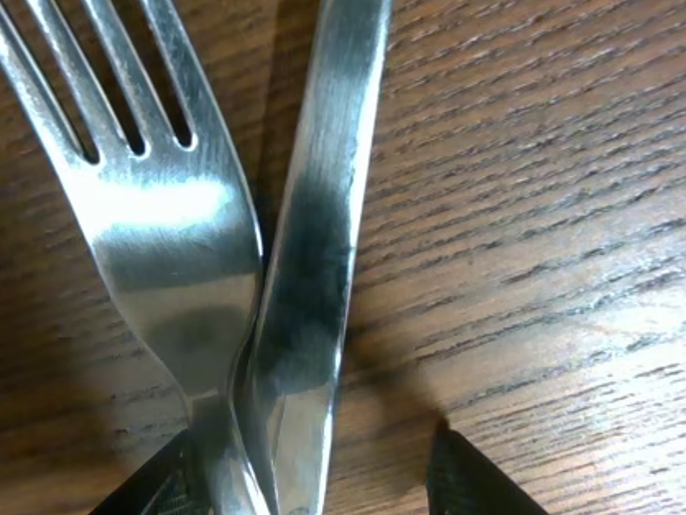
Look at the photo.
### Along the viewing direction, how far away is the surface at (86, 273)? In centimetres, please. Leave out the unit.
8.2

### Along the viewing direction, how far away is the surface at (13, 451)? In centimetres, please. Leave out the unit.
9.3

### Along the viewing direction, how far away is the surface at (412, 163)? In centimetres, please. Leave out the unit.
7.7

